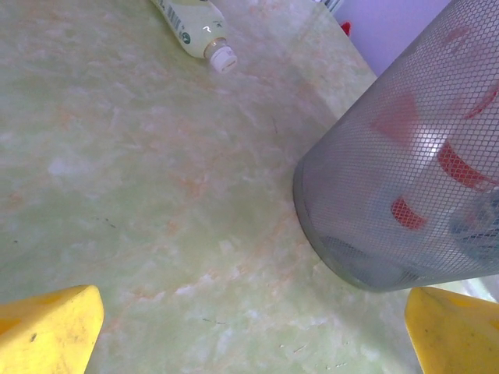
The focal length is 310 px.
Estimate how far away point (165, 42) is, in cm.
39.5
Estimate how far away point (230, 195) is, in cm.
33.1
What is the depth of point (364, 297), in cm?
35.4
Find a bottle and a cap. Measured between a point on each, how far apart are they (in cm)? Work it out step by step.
Bottle: at (196, 22), depth ≈ 35.6 cm
Cap: at (224, 58), depth ≈ 37.2 cm
Difference across the image ≈ 4.7 cm
Depth difference = 37.2 - 35.6 = 1.6 cm
Distance = sqrt(difference across the image^2 + depth difference^2) = sqrt(4.7^2 + 1.6^2) = 5.0 cm
